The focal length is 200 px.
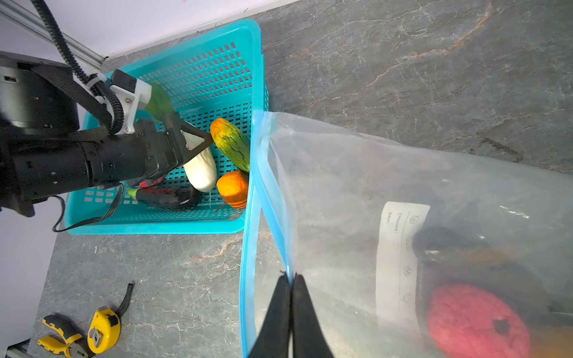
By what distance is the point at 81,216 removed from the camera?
1.030ft

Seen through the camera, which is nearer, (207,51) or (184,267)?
(207,51)

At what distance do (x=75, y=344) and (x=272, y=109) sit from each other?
1.839 feet

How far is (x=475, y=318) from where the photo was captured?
183mm

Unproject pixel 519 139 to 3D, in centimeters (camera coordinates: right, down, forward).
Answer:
(26.7, -3.5, 23.3)

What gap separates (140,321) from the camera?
36.1cm

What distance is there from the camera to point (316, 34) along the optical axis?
1.168ft

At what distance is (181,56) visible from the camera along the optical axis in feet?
1.04

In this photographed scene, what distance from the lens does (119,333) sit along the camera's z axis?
36.9cm

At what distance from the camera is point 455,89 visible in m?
0.27

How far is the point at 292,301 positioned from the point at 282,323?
11 millimetres

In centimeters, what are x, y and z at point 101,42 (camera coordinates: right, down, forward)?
(-52.9, -34.0, 56.2)

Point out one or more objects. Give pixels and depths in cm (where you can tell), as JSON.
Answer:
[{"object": "orange-and-green squash", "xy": [230, 142], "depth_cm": 30.8}, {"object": "clear zip-top bag", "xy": [372, 173]}, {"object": "dark aubergine", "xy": [167, 198], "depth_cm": 34.4}]

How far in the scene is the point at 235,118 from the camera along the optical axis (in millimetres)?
377

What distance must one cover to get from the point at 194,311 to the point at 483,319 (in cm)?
37.3

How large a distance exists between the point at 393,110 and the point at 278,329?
0.979 ft

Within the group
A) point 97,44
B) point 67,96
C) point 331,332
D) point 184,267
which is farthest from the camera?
point 97,44

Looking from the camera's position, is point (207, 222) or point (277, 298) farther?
point (207, 222)
